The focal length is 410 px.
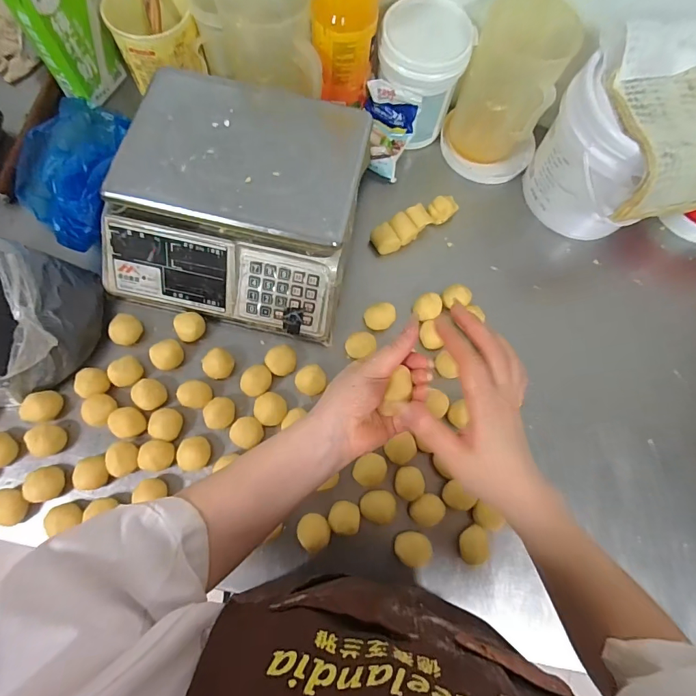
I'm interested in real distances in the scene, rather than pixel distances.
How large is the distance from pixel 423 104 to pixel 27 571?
70.8 centimetres

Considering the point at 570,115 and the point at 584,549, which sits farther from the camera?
the point at 570,115

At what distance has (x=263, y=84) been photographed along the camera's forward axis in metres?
0.608

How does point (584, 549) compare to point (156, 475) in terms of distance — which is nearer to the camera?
point (584, 549)

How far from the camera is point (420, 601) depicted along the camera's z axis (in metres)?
0.338

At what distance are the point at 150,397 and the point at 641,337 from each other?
0.760 m

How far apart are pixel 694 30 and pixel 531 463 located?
0.608 metres

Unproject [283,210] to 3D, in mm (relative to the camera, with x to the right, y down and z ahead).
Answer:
(-84, -179, 538)

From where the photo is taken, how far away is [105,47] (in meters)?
0.675

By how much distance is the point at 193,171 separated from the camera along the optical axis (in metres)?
0.548

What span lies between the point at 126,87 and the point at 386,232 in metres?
0.544

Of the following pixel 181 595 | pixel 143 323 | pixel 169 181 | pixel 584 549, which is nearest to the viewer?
pixel 181 595

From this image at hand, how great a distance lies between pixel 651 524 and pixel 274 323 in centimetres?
60.4

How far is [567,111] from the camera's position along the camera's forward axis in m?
0.567

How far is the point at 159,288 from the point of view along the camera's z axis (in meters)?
0.586

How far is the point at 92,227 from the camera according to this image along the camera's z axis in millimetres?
564

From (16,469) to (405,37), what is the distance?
31.24 inches

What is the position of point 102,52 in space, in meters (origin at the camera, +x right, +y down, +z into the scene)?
(-0.400, -0.481, 0.675)

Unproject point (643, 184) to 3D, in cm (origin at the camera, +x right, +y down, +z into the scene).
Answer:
(36.8, -20.3, 51.4)

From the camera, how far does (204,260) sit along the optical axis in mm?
554

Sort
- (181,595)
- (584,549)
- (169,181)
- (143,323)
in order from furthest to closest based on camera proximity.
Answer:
(143,323), (169,181), (584,549), (181,595)

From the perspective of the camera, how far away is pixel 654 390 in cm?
63.5

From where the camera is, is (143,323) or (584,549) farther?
(143,323)
